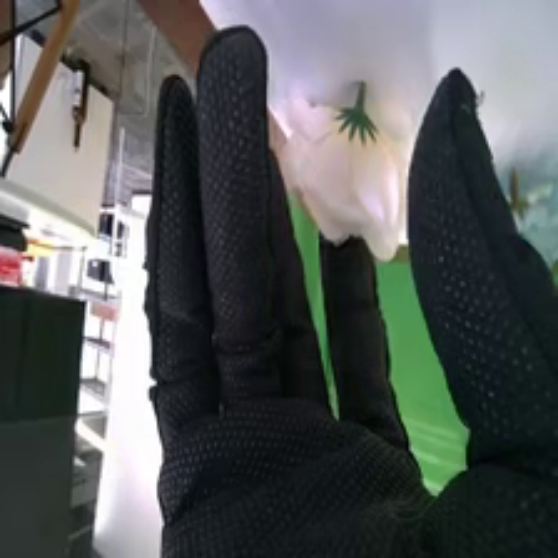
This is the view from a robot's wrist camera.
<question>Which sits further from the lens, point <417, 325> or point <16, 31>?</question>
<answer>point <417, 325></answer>
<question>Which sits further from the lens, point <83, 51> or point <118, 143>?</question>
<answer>point <118, 143></answer>
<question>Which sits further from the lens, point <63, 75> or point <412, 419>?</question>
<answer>point <63, 75></answer>
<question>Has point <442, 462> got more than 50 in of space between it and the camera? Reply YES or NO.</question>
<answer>NO</answer>
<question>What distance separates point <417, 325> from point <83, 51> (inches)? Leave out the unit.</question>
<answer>75.4</answer>
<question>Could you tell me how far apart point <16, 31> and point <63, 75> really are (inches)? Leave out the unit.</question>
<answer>51.8</answer>
